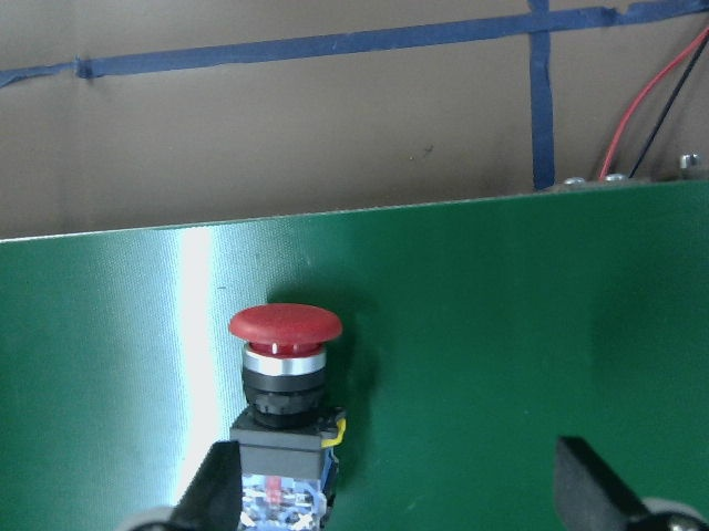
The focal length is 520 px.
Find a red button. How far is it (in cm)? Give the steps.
Location: (279, 323)
Endpoints: (229, 324), (340, 324)
Size in pixels = 340 - 229 = 111 px
True size ≈ 4.0 cm
Distance from the camera = focal length · true size / size in pixels = 520 · 4.0 / 111 = 18.7 cm
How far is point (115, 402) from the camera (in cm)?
21.1
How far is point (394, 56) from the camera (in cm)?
26.0
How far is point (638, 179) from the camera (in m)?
0.249
